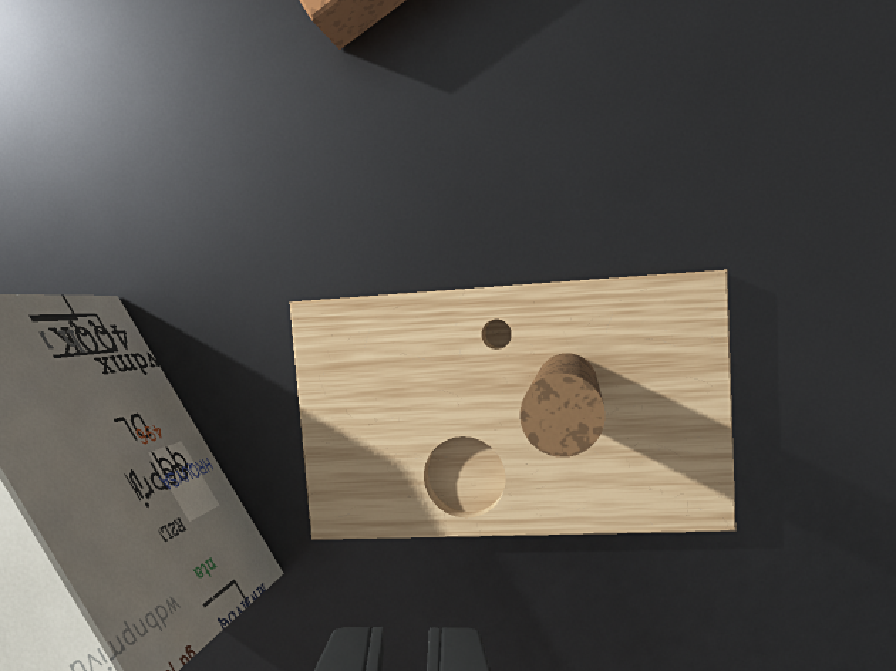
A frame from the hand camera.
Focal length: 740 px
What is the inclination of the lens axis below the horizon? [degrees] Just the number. 80
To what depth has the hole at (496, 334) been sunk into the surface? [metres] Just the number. 0.009
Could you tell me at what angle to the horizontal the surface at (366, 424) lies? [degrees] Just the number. 0
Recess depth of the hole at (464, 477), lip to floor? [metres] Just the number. 0.006
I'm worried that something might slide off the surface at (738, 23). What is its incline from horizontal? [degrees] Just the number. 0
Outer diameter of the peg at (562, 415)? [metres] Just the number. 0.016
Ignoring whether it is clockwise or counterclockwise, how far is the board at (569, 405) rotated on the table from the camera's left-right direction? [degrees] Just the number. 4
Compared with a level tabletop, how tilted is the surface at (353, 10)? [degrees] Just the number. 90
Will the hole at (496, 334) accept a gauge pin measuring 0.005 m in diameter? Yes.
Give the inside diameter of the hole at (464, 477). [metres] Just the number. 0.023
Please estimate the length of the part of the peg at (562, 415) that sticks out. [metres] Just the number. 0.058
